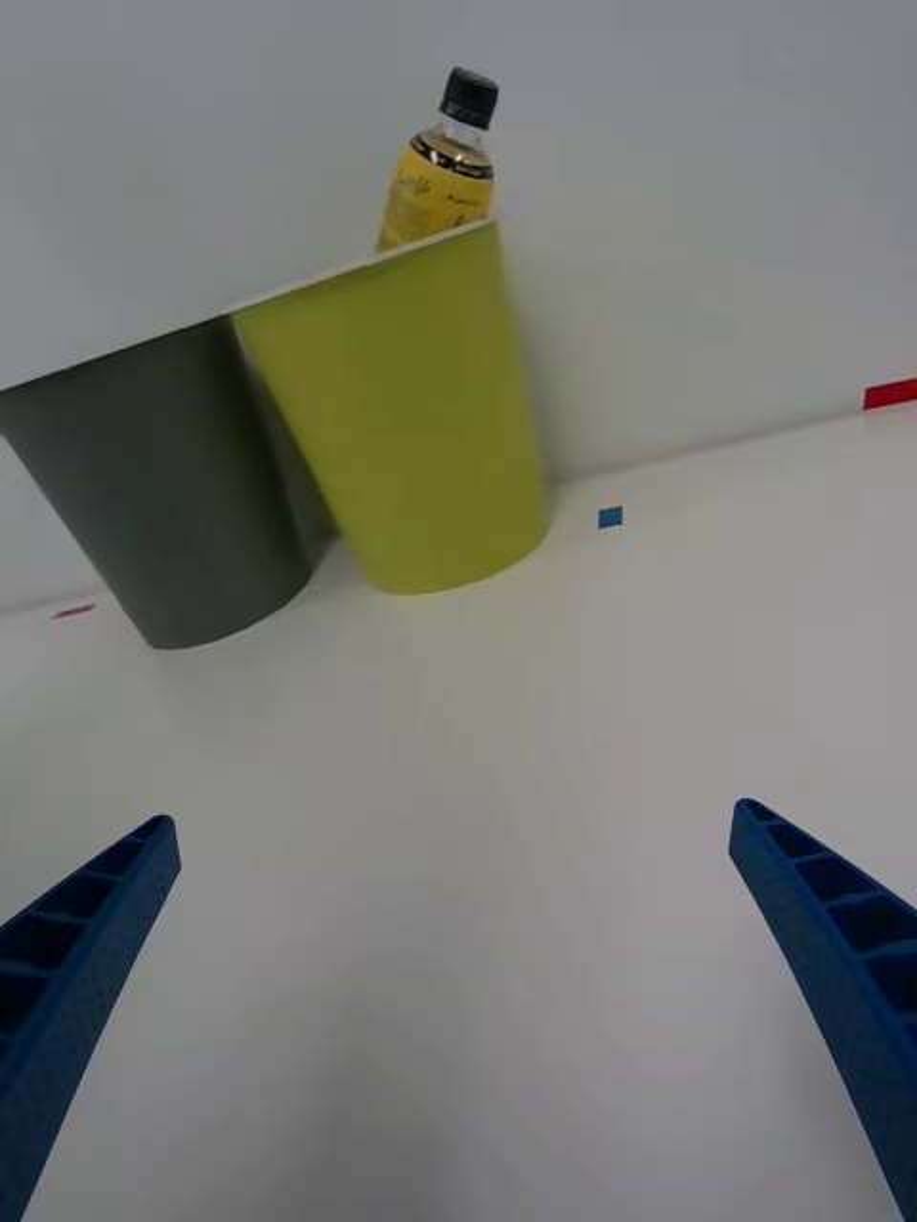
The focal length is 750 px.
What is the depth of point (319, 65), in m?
0.542
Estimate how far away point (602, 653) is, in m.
0.426
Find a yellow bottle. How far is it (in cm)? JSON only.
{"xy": [449, 172], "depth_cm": 44.7}
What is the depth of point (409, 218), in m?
0.462
